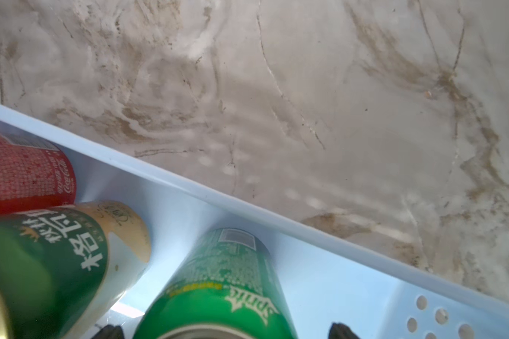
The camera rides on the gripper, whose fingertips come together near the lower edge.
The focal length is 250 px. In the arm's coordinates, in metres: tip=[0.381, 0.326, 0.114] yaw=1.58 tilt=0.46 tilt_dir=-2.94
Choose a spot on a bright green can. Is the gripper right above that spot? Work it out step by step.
Bright green can: pixel (213, 293)
Spot straight below the gripper: (227, 337)
Offset right in the image ≈ -0.004 m
Offset up in the image ≈ 0.020 m
Image right, in the arm's axes = (cos(yaw), sin(yaw)) = (cos(1.58), sin(1.58)) = (-0.009, 1.000)
Image up, in the arm's axes = (-sin(yaw), cos(yaw)) = (-1.000, -0.009)
Move = offset right × image right + offset up × image up = -0.004 × (-0.009, 1.000) + 0.020 × (-1.000, -0.009) = (-0.020, -0.004) m
New position = tip + move = (0.381, 0.326) + (-0.020, -0.004) = (0.361, 0.322) m
Length of the move = √((-0.020)² + (-0.004)²) = 0.02040 m
Lined up (within 0.02 m)? 0.02040 ≥ 0.02, so no
